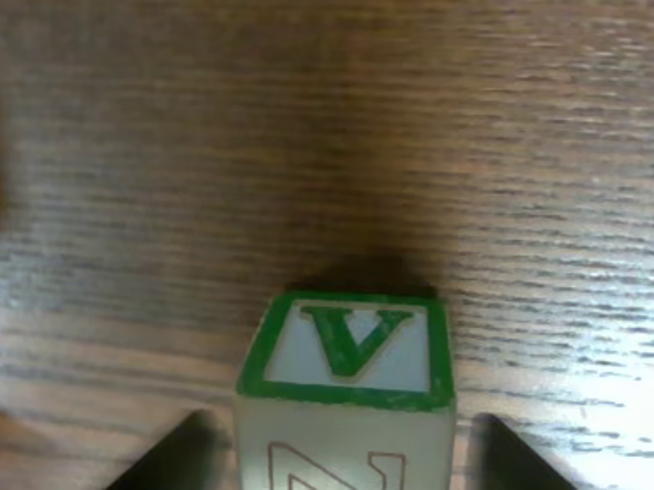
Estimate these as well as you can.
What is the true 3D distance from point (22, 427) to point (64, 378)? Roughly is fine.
19 millimetres
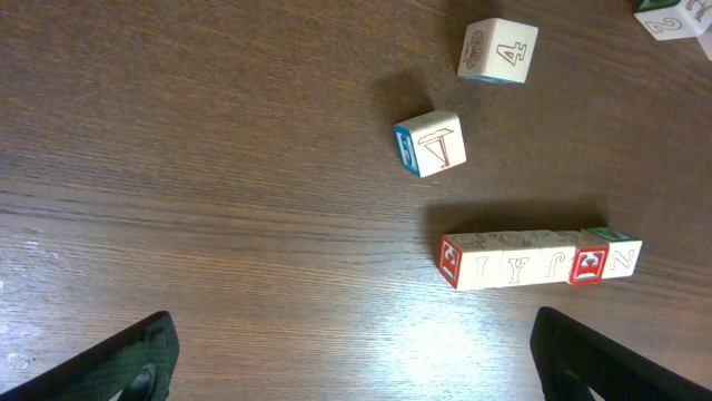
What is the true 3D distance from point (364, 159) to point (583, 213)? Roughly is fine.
189 millimetres
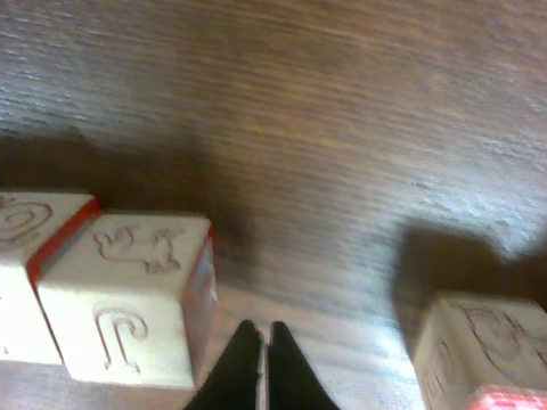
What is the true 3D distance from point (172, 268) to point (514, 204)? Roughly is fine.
81 millimetres
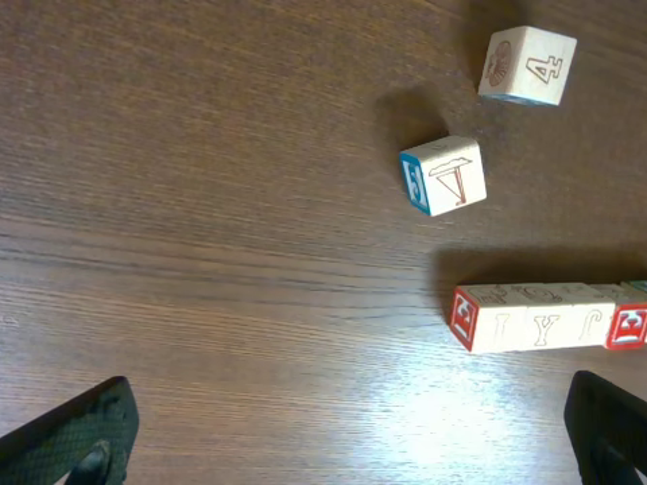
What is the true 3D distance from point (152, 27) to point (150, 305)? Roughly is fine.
132 millimetres
